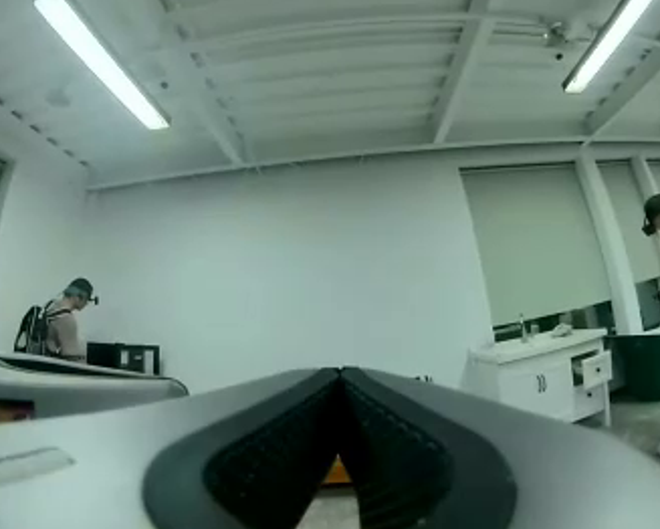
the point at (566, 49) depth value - 1.58 meters
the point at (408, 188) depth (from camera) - 2.71 meters
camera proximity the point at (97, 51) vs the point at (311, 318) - the point at (97, 51)
